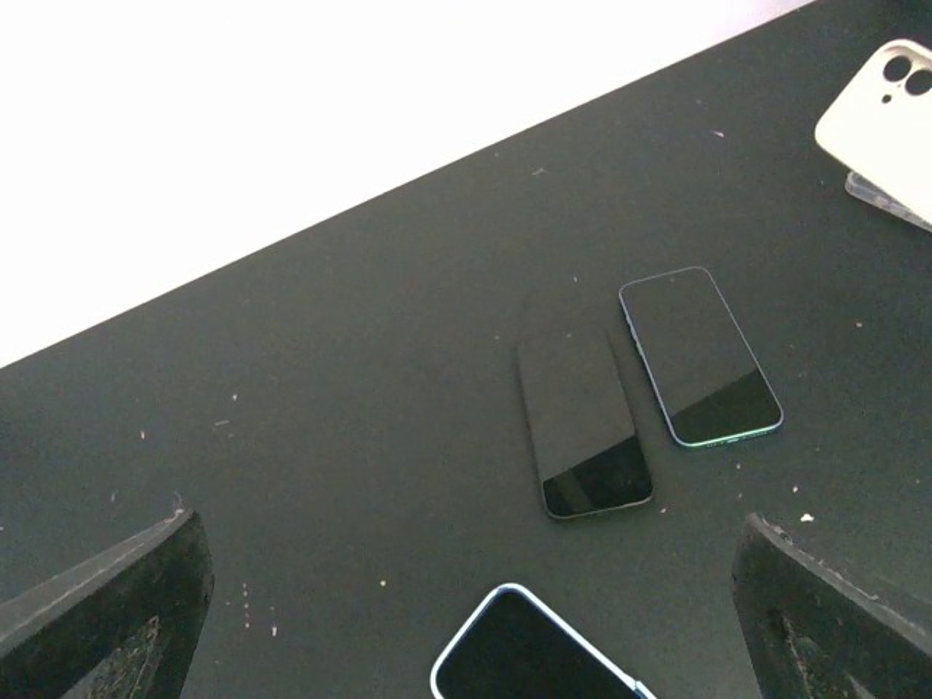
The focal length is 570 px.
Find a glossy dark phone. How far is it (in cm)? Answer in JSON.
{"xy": [717, 399], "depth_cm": 37.8}
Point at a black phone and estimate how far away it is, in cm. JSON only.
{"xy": [516, 651], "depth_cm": 31.3}
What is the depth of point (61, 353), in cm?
58.3
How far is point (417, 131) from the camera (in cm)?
59.1
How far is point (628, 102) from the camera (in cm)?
61.8
